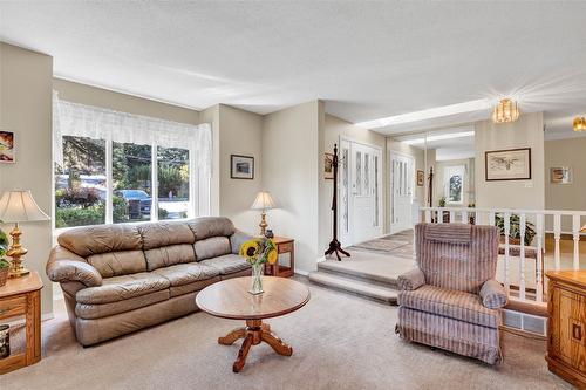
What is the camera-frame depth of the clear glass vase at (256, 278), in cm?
235.0
